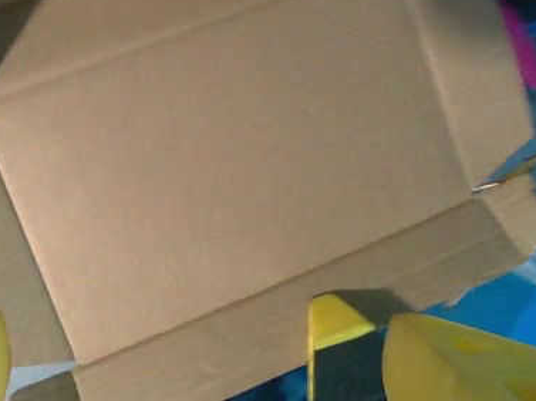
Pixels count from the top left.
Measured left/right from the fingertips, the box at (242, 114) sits 2.6 centimeters to the right.
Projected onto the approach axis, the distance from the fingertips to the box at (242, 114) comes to 22.7 centimeters.
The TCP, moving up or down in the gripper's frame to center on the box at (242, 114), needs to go 6.1 centimeters down.
